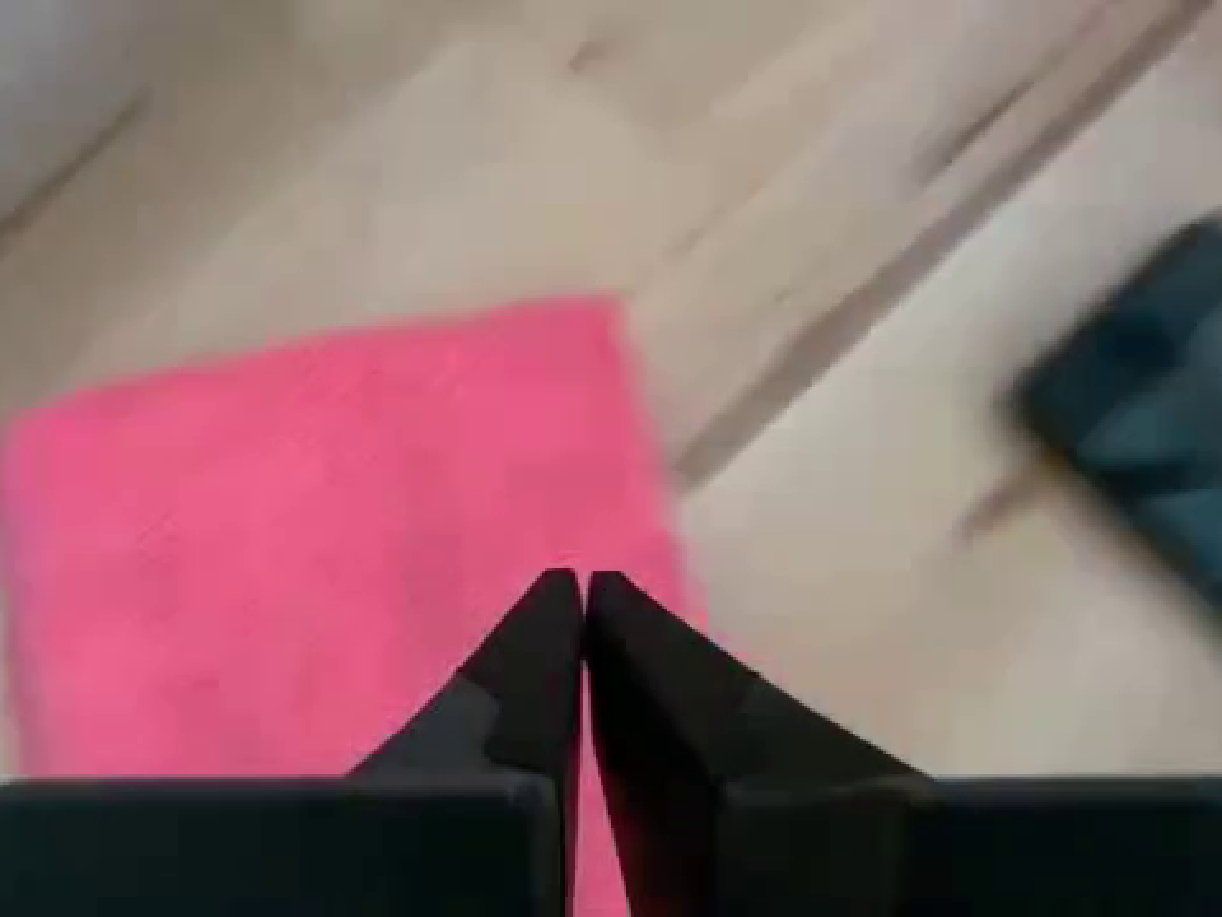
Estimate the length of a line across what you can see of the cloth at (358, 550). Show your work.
Actual size ≈ 17.0 cm
Opposite edges: (9, 626), (663, 484)
Apparent size = √((663 − 9)² + (626 − 484)²) = 669 px
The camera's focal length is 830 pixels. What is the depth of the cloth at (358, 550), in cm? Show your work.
Depth = focal length × actual size ÷ apparent size = 830 × 17.0 ÷ 669 = 21.1 cm
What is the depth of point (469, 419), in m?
0.208
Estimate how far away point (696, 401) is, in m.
0.208
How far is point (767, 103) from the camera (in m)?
0.220
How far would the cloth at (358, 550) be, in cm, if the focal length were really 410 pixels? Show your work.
Depth = focal length × actual size ÷ apparent size = 410 × 17.0 ÷ 669 = 10.4 cm
